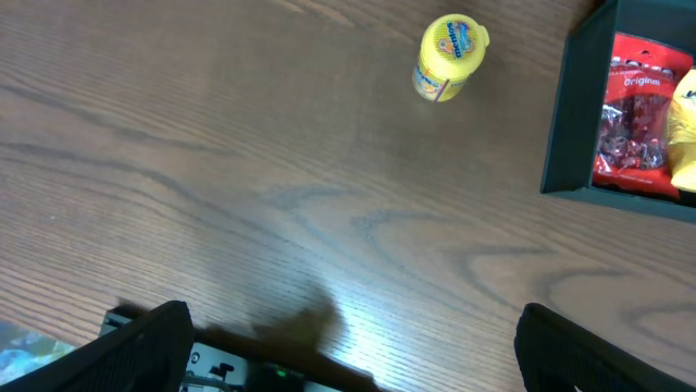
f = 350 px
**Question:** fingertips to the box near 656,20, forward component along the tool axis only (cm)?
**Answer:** Estimated 29.7 centimeters.

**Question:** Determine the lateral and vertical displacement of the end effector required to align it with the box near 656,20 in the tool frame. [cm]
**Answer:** The gripper should go 28.6 centimeters right and 7.6 centimeters up.

